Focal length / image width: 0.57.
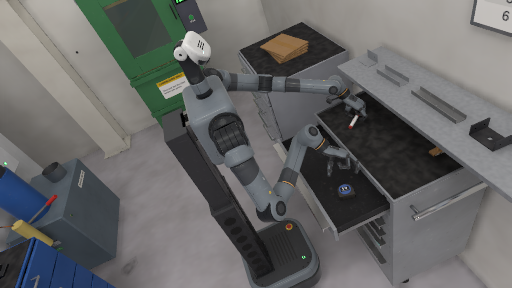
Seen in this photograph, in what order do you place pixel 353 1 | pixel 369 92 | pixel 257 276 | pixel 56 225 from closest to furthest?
pixel 369 92, pixel 353 1, pixel 257 276, pixel 56 225

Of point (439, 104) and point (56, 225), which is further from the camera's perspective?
point (56, 225)

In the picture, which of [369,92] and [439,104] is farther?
[369,92]

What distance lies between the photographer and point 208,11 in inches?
133.30

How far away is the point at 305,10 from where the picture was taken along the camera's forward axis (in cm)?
235.6

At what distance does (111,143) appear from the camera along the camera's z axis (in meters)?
3.707

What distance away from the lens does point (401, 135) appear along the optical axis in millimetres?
1360

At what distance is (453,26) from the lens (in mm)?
1104

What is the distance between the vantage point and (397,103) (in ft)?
4.080

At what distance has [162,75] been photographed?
3002mm

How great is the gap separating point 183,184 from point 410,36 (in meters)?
2.367

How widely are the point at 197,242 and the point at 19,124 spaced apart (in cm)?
273.2

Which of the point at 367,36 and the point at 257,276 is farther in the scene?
the point at 257,276

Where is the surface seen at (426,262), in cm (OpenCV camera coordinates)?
(93.5, 65.0, 161.9)

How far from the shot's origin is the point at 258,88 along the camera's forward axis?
1.448 m

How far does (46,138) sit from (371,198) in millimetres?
3929

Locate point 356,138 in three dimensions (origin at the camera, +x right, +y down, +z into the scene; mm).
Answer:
(487, -27, 1431)

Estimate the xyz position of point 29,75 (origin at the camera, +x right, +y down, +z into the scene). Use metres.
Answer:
(-2.465, -0.746, 3.214)

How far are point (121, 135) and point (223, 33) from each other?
6.216 feet

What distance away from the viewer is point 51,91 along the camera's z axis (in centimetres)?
314.2

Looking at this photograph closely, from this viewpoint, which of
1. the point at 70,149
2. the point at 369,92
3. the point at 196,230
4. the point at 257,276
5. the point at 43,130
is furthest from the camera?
the point at 70,149

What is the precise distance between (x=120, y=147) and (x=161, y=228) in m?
1.586

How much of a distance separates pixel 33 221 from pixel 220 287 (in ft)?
4.709
